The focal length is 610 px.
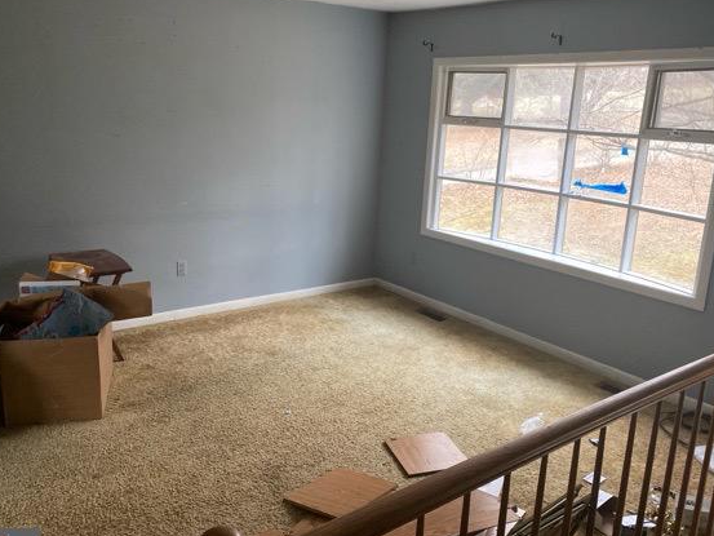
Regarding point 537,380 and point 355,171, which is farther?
point 355,171

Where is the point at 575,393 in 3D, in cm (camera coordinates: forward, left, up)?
(367, -130, -75)

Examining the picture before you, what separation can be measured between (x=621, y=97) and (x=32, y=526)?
149 inches

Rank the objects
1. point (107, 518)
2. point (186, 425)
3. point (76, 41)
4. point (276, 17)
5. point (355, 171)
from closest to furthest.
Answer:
point (107, 518) < point (186, 425) < point (76, 41) < point (276, 17) < point (355, 171)

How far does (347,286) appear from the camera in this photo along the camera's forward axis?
18.0 feet

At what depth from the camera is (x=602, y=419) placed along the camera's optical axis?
154cm

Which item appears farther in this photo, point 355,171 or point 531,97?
point 355,171

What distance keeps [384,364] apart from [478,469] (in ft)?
8.72

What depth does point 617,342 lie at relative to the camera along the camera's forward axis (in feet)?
12.7

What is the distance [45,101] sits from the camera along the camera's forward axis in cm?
369

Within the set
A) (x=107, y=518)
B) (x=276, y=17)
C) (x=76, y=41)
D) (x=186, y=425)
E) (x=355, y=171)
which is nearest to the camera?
(x=107, y=518)

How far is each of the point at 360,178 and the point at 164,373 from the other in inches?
98.5

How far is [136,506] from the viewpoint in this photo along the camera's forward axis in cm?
246

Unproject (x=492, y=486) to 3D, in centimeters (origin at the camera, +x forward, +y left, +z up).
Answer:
(269, -59, -95)

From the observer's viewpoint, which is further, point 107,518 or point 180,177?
point 180,177

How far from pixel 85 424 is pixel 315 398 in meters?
1.18

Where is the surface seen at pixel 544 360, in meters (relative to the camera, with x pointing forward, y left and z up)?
(4.13, -1.26, -0.62)

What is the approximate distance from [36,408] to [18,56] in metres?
2.06

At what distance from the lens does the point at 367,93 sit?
5147 mm

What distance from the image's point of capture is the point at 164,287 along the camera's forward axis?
4397mm

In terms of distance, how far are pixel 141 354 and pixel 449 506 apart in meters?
2.27

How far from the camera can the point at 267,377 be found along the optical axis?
365 centimetres

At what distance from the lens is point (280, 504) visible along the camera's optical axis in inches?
99.7
